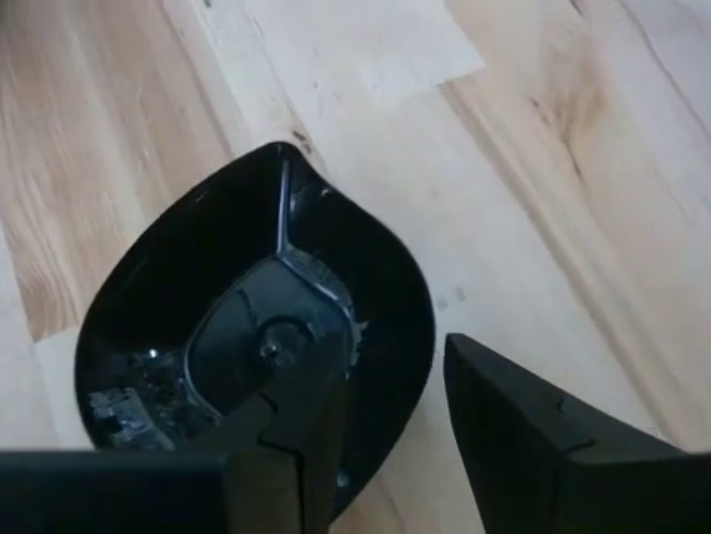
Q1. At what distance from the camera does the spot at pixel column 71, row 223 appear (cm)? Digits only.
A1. 15.8

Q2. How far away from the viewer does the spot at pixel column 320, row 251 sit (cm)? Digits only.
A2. 13.6

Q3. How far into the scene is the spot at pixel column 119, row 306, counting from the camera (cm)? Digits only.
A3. 12.2

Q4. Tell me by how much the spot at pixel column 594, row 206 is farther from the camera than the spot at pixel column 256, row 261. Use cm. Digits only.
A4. 2.2

